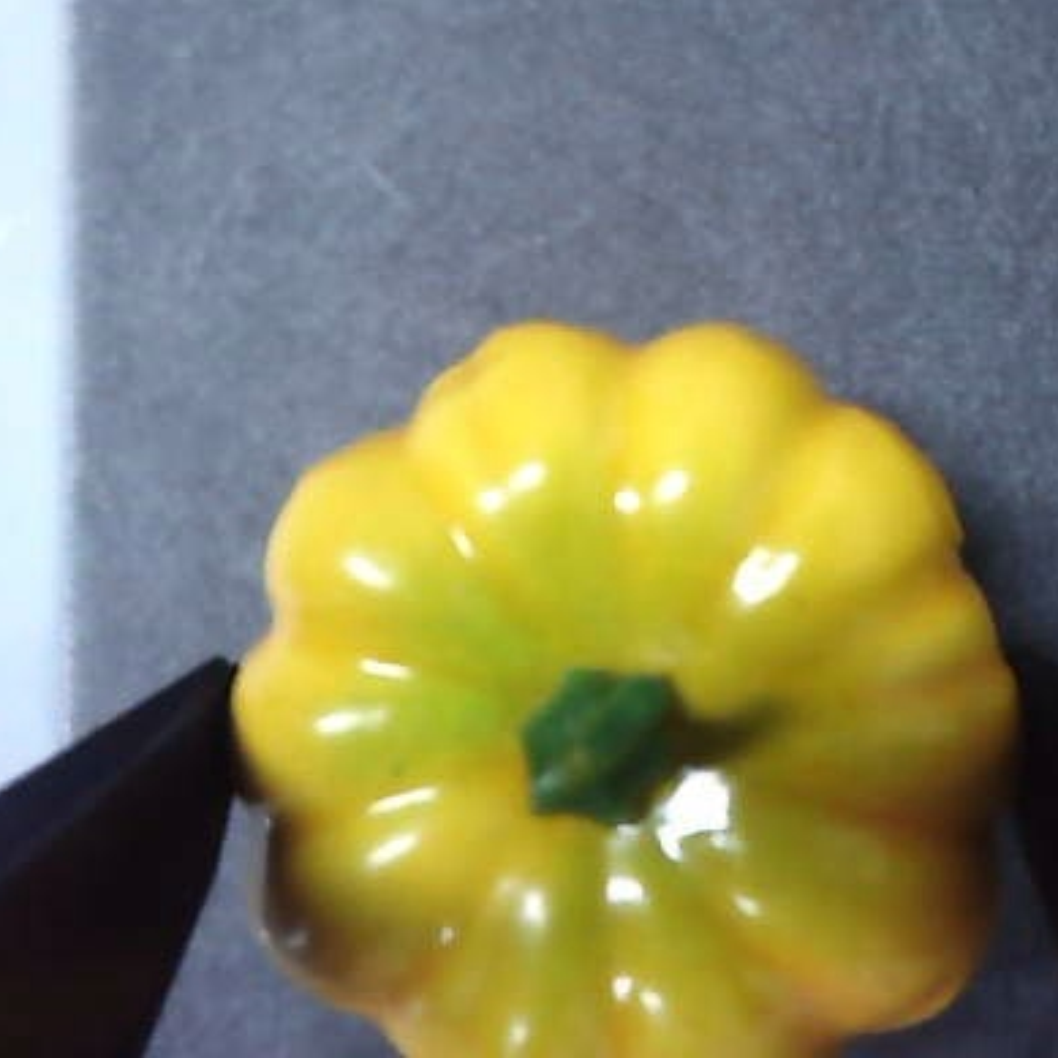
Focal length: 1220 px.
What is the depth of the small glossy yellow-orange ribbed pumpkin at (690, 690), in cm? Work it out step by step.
Physical size ≈ 6.6 cm
Endpoints: (237, 690), (1013, 690)
Size in the image = 1013 − 237 = 776 px
Distance from the camera = focal length × physical size / size in the image = 1220 × 6.6 / 776 = 10.4 cm
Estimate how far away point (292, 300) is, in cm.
16.4
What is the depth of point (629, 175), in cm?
16.4
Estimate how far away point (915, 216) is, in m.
0.162
